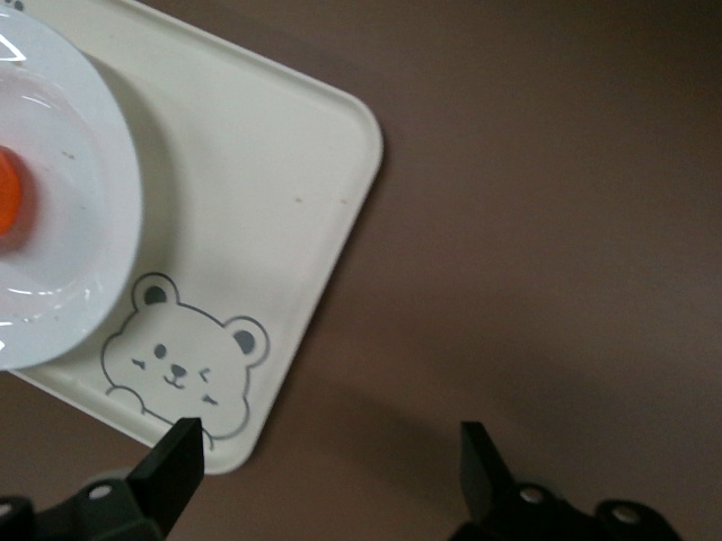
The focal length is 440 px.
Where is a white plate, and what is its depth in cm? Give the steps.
Pixel: (69, 248)
Edges: (71, 44), (71, 348)
Apparent size = 348 - 44 = 304 px
Real size ~ 20.0 cm
Distance = focal length * real size / apparent size = 440 * 20.0 / 304 = 28.9 cm
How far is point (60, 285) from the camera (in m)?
0.31
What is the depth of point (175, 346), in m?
0.30
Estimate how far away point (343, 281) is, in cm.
28.4
